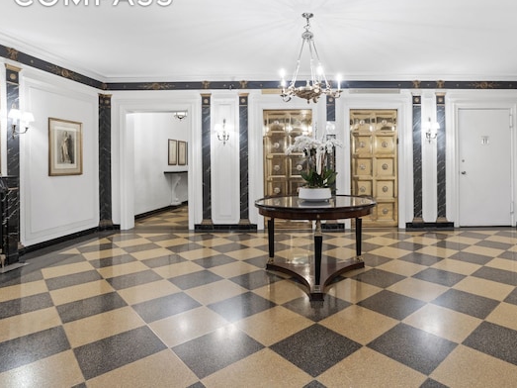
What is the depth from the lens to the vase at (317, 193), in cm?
373.4
